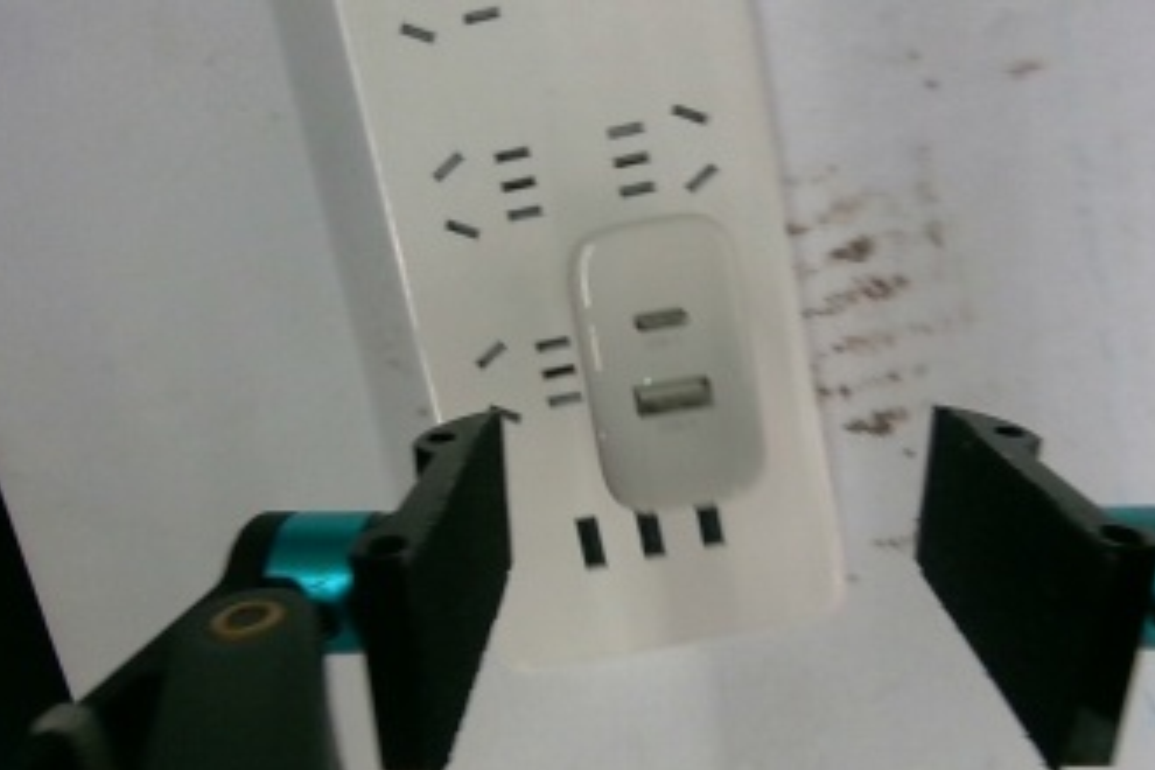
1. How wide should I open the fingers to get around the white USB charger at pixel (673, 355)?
0.037 m
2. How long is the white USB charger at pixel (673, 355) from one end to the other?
0.065 m
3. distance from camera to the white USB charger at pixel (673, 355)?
0.171 m
